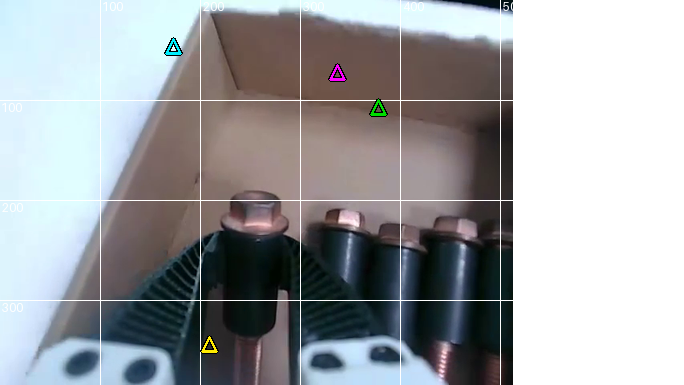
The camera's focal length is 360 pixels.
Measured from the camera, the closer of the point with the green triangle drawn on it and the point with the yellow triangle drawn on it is the point with the yellow triangle drawn on it.
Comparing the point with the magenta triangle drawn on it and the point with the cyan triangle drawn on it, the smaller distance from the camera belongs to the point with the magenta triangle drawn on it.
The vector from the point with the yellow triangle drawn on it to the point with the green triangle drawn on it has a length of 12.9 cm.
